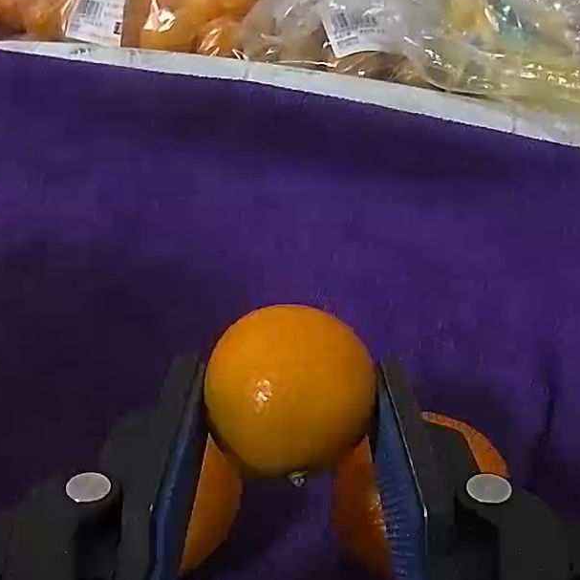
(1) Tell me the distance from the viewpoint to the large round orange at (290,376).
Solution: around 9.9 centimeters
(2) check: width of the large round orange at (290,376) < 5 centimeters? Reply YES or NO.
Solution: YES
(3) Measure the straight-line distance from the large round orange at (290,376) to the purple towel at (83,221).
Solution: around 15.4 centimeters
